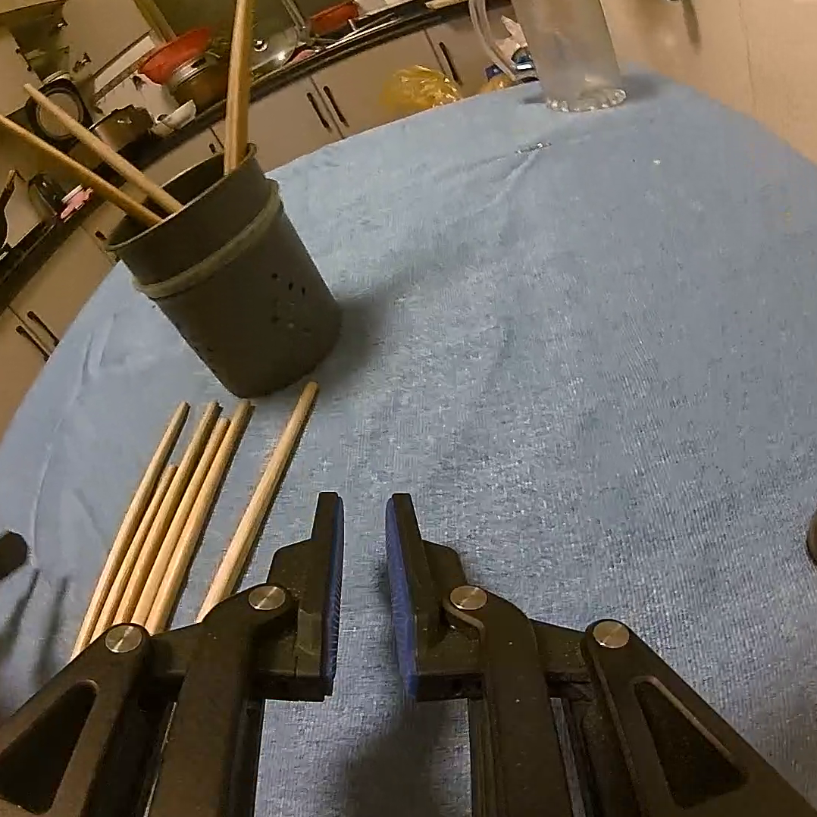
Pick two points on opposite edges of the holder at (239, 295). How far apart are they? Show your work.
Physical size ≈ 6.8 cm
Edge pixels: (176, 328), (298, 234)
Size in pixels = sqrt((298 - 176)^2 + (328 - 234)^2) = 154 px
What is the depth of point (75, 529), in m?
0.219
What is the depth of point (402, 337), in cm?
20.9
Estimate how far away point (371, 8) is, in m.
1.393
